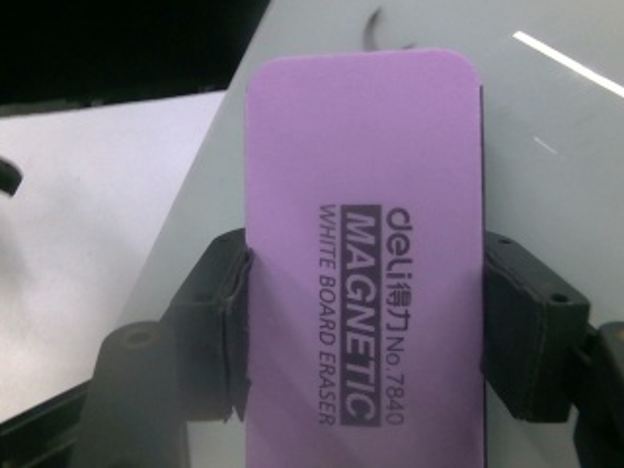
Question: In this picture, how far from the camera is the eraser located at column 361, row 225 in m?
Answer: 0.087

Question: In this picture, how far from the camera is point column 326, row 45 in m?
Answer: 0.139

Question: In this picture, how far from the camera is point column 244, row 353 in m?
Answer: 0.085

